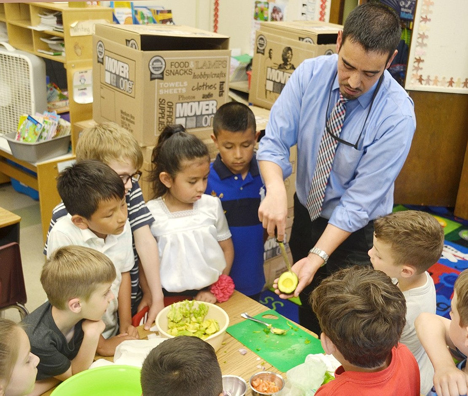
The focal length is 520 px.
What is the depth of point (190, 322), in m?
1.726
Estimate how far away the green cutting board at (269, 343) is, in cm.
173.2
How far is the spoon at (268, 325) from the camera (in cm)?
179.6
